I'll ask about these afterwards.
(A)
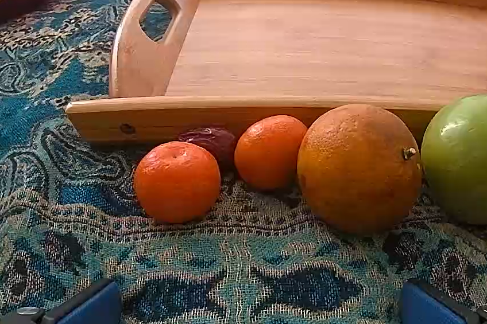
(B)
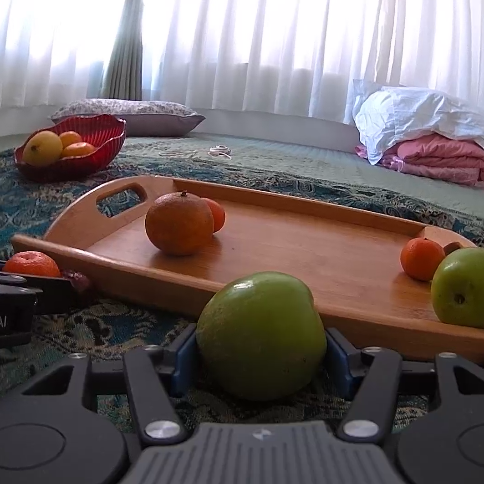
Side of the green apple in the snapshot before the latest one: right.
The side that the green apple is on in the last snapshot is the right.
